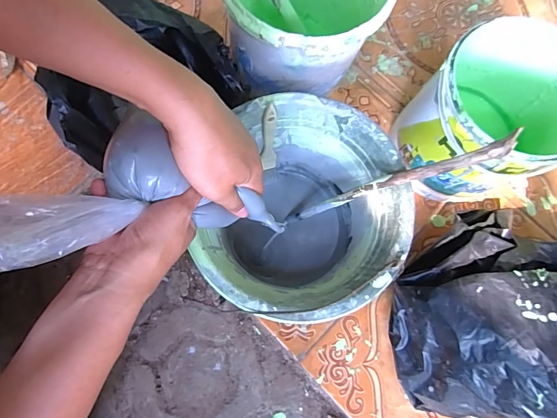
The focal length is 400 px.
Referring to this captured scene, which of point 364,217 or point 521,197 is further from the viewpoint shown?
point 521,197

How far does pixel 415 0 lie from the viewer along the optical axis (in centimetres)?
70.8

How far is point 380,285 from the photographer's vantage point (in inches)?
16.35

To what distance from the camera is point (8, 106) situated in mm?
581

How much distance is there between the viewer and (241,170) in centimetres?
32.0

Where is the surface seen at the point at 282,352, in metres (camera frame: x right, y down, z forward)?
(0.004, 0.205, 0.567)

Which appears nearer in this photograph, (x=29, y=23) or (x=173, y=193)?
(x=29, y=23)

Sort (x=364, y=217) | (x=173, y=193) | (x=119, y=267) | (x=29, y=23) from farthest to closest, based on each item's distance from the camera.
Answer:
(x=364, y=217) → (x=173, y=193) → (x=119, y=267) → (x=29, y=23)

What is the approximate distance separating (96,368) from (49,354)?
0.107 ft

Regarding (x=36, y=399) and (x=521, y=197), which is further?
(x=521, y=197)

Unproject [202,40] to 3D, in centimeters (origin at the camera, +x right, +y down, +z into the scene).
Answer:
(-9.4, -20.7, 48.1)

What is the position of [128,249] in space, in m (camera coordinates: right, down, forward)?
(-0.114, 0.030, 0.290)

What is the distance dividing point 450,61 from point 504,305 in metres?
0.272

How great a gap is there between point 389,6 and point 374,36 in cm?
22.9

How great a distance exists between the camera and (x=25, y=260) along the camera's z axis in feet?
0.857

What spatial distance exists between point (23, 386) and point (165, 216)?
14.8 centimetres

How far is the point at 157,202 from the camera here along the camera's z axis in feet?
1.033

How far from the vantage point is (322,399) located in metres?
0.557

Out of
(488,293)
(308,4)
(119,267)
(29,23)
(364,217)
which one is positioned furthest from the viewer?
(308,4)

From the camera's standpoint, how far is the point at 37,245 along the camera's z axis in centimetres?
26.4

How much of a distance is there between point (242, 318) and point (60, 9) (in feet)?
1.467

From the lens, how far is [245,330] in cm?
56.8

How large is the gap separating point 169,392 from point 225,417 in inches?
3.37
